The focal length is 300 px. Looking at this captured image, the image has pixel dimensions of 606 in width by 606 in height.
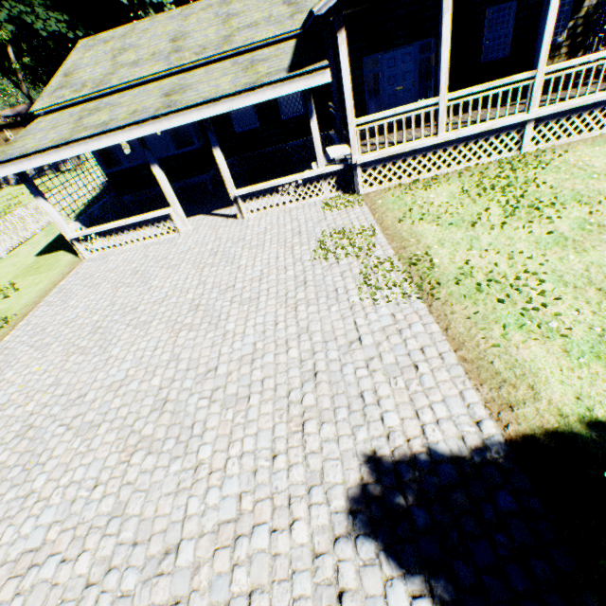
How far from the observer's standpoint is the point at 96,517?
376 centimetres

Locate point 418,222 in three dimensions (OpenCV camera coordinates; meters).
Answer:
(2.85, -1.96, 7.44)

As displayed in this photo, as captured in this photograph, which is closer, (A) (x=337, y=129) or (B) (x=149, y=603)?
(B) (x=149, y=603)

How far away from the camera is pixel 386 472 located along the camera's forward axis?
340 cm

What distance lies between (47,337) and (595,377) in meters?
10.4

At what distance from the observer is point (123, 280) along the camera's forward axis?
348 inches

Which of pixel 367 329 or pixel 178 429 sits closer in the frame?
pixel 178 429

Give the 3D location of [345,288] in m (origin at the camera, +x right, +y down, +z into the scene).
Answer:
(0.86, -0.30, 6.15)

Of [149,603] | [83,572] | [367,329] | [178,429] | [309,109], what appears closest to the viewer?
[149,603]

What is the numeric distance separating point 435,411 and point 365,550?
5.62ft

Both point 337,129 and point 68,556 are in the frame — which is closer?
point 68,556

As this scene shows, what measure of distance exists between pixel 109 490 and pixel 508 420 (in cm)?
509

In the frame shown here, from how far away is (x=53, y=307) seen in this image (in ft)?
28.1

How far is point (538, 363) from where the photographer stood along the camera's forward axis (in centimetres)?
398

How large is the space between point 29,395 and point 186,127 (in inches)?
826

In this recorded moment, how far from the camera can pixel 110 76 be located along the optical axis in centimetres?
1115

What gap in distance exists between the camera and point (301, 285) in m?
6.58

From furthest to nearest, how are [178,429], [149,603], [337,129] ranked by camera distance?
[337,129], [178,429], [149,603]

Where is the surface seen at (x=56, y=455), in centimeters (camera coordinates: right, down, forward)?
(-376, 233, 462)

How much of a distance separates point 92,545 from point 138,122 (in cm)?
905

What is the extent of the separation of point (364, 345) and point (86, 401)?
4.95m

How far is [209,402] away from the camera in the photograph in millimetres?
4719

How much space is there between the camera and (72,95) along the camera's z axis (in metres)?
10.9
